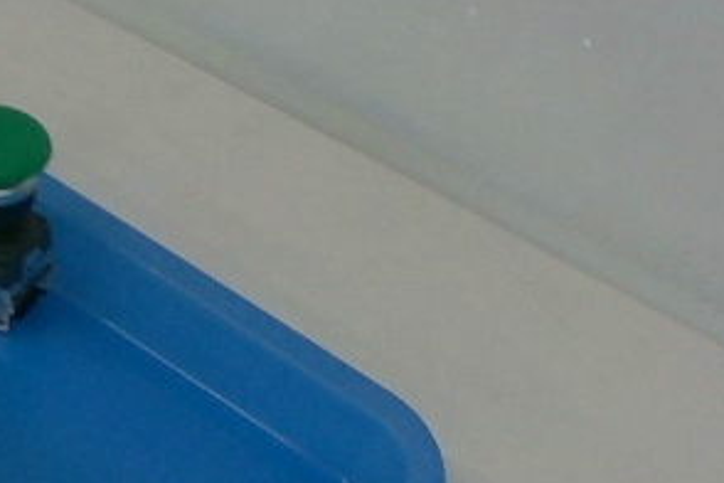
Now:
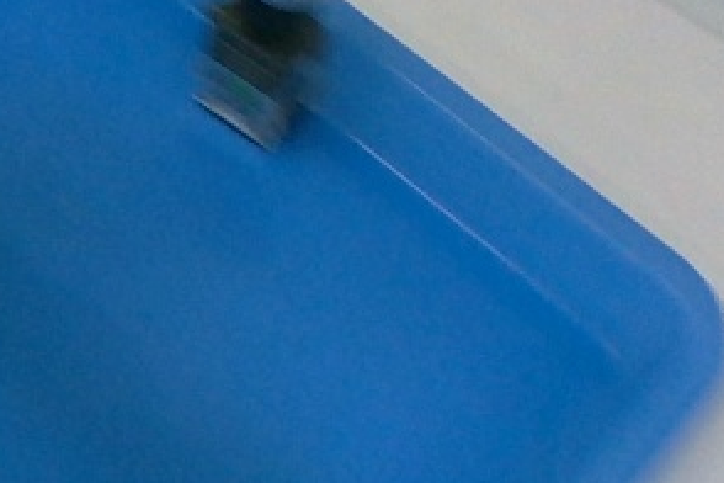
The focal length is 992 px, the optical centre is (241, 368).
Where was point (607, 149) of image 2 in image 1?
[331, 298]
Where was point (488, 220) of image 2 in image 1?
[224, 378]
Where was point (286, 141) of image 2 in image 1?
[27, 325]
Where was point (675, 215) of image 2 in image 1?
[397, 352]
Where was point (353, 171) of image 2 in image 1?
[94, 344]
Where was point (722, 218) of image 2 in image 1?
[439, 350]
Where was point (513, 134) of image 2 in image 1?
[235, 298]
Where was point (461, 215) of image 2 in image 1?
[199, 376]
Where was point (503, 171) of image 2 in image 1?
[229, 333]
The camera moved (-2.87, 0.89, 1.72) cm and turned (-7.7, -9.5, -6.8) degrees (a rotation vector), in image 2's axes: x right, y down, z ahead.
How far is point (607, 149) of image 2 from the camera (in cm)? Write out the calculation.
Match in image 1: (331, 298)
Lens distortion: small
Corrected for the turn = (331, 298) rotated by (7.7, 9.5, 6.8) degrees = (520, 180)
Disparity in x = 520 - 607 = -87 px
Pixels from centre = 520 - 241 = 279 px
Depth = (focal length * move right - pixels from centre * move ahead) / disparity = (992 * (-2.87) - 279 * 1.72) / (-87) = (-2847.04 - 479.88) / (-87) = -3326.92 / (-87) = 38.2 cm
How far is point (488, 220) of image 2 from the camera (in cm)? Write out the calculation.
Match in image 1: (224, 378)
Lens distortion: small
Corrected for the turn = (224, 378) rotated by (7.7, 9.5, 6.8) degrees = (397, 251)
Disparity in x = 397 - 488 = -91 px
Pixels from centre = 397 - 241 = 156 px
Depth = (focal length * move right - pixels from centre * move ahead) / disparity = (992 * (-2.87) - 156 * 1.72) / (-91) = (-2847.04 - 268.32) / (-91) = -3115.36 / (-91) = 34.2 cm
